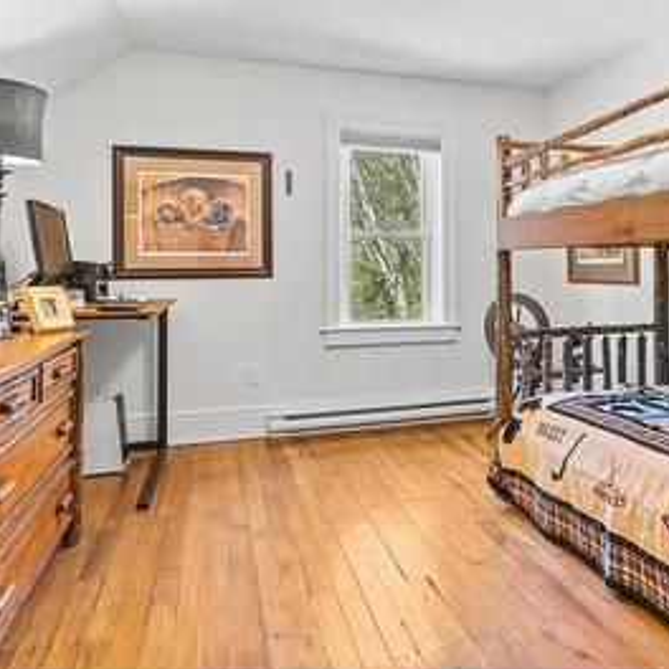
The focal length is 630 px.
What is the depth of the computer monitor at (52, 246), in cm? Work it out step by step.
Edge pixels: (45, 202), (55, 284)
Actual size ≈ 36.0 cm
Size in the image = √((55 − 45)² + (284 − 202)²) = 83 px
Depth = focal length × actual size / size in the image = 630 × 36.0 / 83 = 273.3 cm
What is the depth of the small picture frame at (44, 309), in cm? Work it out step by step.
Edge pixels: (21, 310), (72, 310)
Actual size ≈ 18.1 cm
Size in the image = 72 − 21 = 51 px
Depth = focal length × actual size / size in the image = 630 × 18.1 / 51 = 223.6 cm
